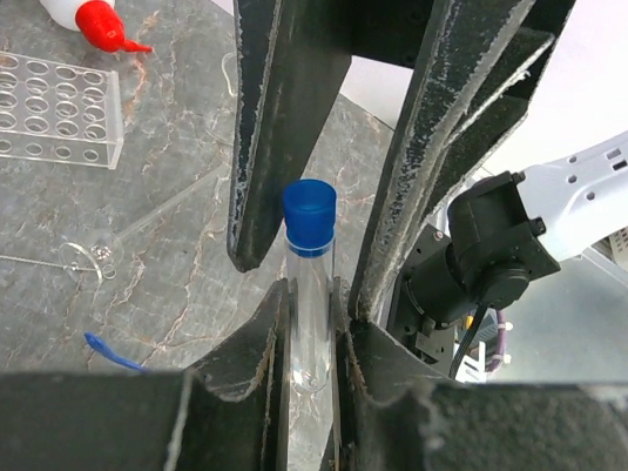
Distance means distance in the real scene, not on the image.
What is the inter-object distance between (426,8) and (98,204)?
11.55 inches

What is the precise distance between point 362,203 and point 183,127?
197 mm

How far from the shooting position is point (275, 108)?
0.315 feet

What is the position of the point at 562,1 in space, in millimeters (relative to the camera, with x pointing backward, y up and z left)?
(-102, 53, -56)

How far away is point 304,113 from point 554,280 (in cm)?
59.2

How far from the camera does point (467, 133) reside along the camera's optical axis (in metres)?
0.124

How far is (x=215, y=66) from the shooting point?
49.6 centimetres

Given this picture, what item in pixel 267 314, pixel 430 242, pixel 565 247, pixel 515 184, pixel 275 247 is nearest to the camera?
pixel 267 314

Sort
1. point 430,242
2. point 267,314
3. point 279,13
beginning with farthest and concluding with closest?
point 430,242 → point 267,314 → point 279,13

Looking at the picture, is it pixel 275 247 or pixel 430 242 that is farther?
pixel 430 242

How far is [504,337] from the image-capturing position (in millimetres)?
481

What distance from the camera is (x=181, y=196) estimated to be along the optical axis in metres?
0.380

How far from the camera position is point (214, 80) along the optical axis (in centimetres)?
48.3

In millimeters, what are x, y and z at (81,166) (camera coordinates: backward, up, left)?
(-352, 53, 178)

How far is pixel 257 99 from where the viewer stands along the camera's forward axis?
0.310 ft

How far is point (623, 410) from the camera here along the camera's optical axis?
0.033 m

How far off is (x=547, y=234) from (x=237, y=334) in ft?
0.956

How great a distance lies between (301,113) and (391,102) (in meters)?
0.570

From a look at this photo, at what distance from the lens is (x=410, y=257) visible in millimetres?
468

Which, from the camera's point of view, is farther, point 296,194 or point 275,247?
point 275,247

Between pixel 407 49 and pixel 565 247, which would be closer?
pixel 407 49

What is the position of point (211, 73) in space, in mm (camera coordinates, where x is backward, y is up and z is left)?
(-488, 172, 108)
